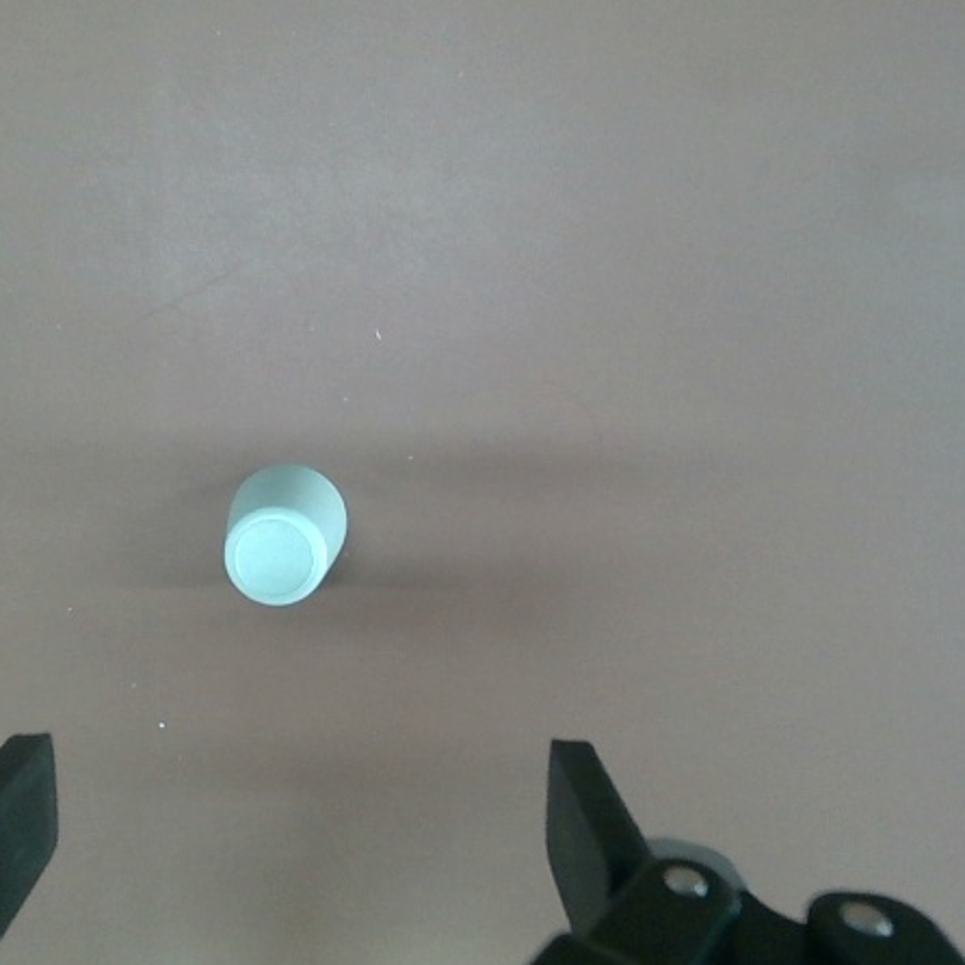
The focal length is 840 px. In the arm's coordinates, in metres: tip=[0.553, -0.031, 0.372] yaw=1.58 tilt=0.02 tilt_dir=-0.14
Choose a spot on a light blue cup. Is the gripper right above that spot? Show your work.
Light blue cup: pixel (286, 522)
Where the gripper would land: (346, 467)
Gap right in the image ≈ -0.031 m
Gap up in the image ≈ -0.016 m
Image right, in the arm's axes = (cos(yaw), sin(yaw)) = (cos(1.58), sin(1.58)) = (-0.009, 1.000)
Image up, in the arm's axes = (-sin(yaw), cos(yaw)) = (-1.000, -0.009)
Move = gap right × image right + gap up × image up = -0.031 × (-0.009, 1.000) + (-0.016) × (-1.000, -0.009) = (0.016, -0.031) m
Goal = tip + move = (0.553, -0.031) + (0.016, -0.031) = (0.569, -0.062) m
Distance to move = √(0.016² + (-0.031)²) = 0.035 m
Lined up (within 0.02 m)? 0.035 ≥ 0.02, so no
